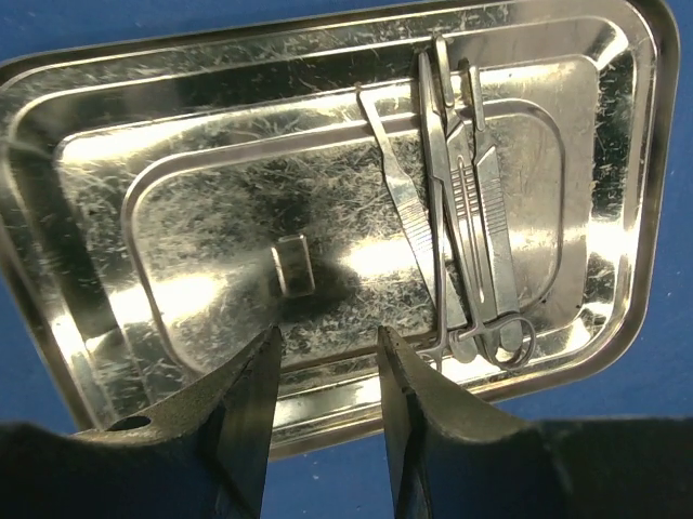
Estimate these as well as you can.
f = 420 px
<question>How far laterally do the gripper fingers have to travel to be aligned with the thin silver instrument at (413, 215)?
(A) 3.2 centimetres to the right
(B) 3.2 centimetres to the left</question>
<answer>A</answer>
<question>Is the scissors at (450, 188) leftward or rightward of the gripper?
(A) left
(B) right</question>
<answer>B</answer>
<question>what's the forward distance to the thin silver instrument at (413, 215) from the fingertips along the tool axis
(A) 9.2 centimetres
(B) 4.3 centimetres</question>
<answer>B</answer>
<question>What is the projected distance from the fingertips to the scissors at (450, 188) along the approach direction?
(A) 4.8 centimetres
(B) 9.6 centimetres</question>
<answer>A</answer>
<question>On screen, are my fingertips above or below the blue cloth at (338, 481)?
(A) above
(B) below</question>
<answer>A</answer>
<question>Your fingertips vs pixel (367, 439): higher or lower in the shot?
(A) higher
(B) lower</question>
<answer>A</answer>
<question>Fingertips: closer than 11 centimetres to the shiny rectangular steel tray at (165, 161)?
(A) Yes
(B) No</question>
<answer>A</answer>
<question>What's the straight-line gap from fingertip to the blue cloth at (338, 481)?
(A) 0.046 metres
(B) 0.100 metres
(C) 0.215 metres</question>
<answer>B</answer>
